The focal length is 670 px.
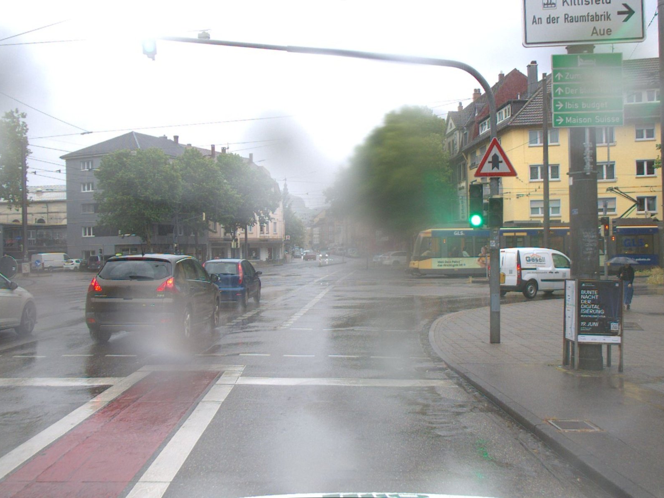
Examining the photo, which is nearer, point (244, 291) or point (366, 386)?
point (366, 386)

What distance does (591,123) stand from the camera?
366 inches

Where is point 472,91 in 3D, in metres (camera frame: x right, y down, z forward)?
(2.13, -2.27, 10.12)

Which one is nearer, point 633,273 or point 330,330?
point 330,330

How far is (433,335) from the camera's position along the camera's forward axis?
549 inches

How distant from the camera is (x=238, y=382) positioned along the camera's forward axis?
331 inches

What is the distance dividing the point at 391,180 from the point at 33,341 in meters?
52.7

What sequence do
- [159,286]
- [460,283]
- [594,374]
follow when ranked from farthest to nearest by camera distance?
1. [460,283]
2. [159,286]
3. [594,374]

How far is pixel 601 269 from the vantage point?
9436 mm

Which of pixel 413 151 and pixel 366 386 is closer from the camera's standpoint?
pixel 366 386

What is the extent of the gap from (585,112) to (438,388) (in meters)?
4.40

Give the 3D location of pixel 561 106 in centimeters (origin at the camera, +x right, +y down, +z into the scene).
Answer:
(330, -196, 959)

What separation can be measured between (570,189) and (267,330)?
731 cm

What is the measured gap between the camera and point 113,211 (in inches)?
3019

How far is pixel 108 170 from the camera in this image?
76.1m

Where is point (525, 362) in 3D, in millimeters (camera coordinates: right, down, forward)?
(2961, 1659, 10246)

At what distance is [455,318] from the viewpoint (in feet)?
56.8

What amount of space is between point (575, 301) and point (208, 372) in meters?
5.40

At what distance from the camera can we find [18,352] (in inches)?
527

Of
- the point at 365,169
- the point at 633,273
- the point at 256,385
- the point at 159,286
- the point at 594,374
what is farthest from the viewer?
the point at 365,169

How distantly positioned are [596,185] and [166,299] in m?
7.17

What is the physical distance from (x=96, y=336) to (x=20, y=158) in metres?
70.3

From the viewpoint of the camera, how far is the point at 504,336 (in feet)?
44.9
